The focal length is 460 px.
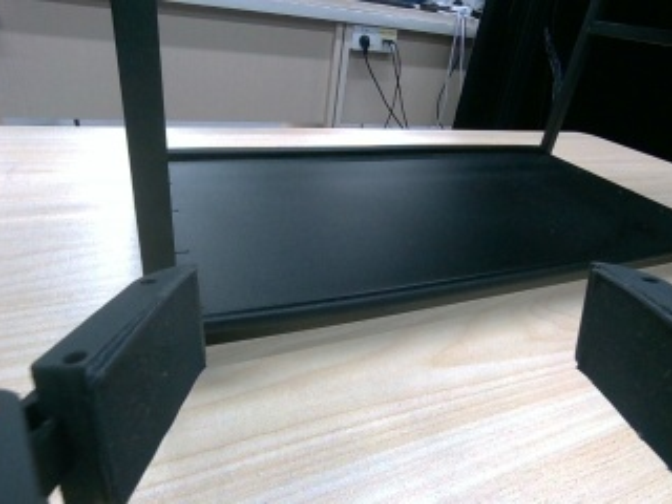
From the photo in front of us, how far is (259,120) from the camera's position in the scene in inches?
60.87

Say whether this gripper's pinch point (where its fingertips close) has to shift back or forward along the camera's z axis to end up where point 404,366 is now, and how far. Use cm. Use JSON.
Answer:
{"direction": "forward", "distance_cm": 5.6}

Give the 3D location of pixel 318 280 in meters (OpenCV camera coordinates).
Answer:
(-0.008, 0.013, 0.204)

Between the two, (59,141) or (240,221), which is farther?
(59,141)

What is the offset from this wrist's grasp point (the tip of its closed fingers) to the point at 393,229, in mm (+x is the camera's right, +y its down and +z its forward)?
(18, -19, 144)

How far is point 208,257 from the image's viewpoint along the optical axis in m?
0.210

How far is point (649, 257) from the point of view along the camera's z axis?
26.5cm

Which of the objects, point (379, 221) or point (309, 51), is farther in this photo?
point (309, 51)

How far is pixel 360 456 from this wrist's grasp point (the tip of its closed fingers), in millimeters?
58

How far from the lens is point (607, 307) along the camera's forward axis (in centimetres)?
8.9

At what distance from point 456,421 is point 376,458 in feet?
0.106

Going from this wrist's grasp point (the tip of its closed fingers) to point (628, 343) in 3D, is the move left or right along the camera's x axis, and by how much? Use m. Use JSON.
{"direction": "right", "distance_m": 0.041}

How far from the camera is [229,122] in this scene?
1514 mm

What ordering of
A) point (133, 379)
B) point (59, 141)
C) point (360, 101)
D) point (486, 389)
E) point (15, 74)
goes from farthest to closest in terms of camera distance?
1. point (360, 101)
2. point (15, 74)
3. point (59, 141)
4. point (486, 389)
5. point (133, 379)

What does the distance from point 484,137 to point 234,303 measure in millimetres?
418

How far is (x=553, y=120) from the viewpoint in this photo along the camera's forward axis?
0.436 m

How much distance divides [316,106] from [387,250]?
4.764ft

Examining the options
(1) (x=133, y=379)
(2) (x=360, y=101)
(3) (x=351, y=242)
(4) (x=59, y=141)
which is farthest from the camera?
(2) (x=360, y=101)

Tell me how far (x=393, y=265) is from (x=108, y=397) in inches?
6.76

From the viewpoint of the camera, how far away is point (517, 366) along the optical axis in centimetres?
17.7

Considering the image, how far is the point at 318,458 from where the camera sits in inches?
5.18

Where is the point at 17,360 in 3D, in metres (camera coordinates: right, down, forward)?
(-0.112, 0.038, 0.163)

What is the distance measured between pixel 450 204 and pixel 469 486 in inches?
7.87

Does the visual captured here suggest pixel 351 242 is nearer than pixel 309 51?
Yes

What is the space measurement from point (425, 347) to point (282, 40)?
144.8 cm

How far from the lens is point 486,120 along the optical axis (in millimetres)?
1490

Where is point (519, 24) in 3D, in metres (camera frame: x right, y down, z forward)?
(0.541, -0.670, 1.310)
